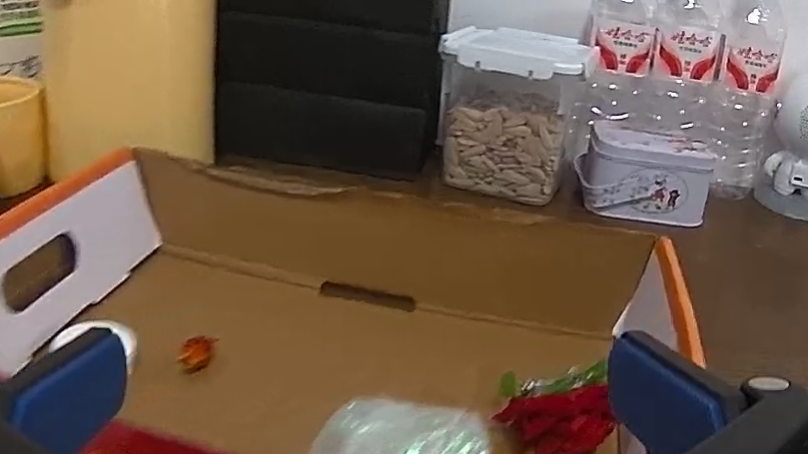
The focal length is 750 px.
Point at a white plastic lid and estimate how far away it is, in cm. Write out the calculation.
Position in the image: (531, 55)
Edge pixels: (441, 40), (589, 64)
Span in pixels = √((589 − 441)² + (64 − 40)²) = 150 px
Real span ≈ 12.1 cm
Distance from the camera = focal length × real span / span in pixels = 750 × 12.1 / 150 = 60.5 cm
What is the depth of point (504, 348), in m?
0.405
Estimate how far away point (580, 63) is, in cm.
57.1
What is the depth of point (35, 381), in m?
0.100
